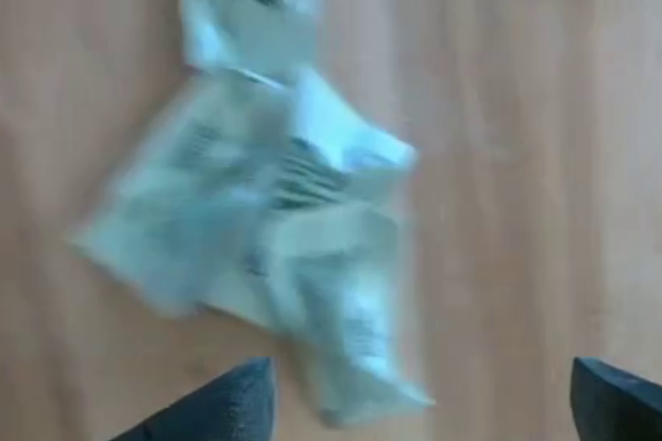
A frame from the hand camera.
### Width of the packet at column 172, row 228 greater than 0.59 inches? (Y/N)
Y

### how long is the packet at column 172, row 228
2.3 inches

